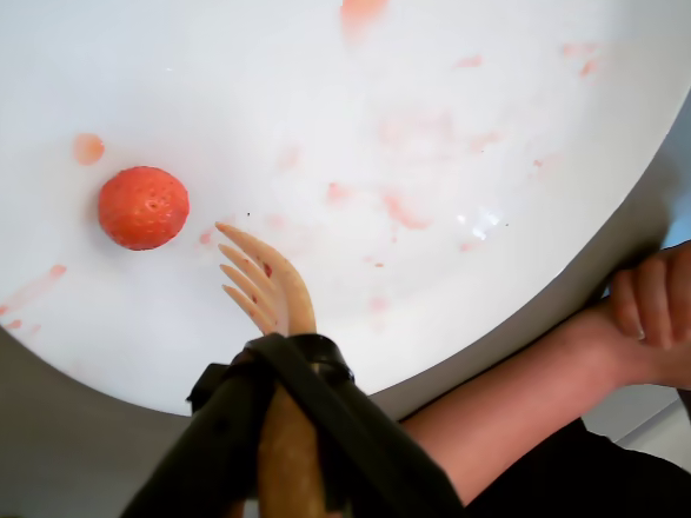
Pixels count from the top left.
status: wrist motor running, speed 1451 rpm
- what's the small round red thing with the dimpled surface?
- a piece of strawberry
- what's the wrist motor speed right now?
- 1451 rpm
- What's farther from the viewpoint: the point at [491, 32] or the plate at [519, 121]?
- My answer is the plate at [519, 121].
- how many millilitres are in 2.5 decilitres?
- 2.5 decilitres is 250 millilitres.
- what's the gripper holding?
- a wooden fork
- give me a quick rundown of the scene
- A gripper holds a wooden fork over a big white plate with a piece of strawberry on it. The plate is mostly empty otherwise, with pinkish-red juice smears across it. A person's arm and hand are visible at the lower right.
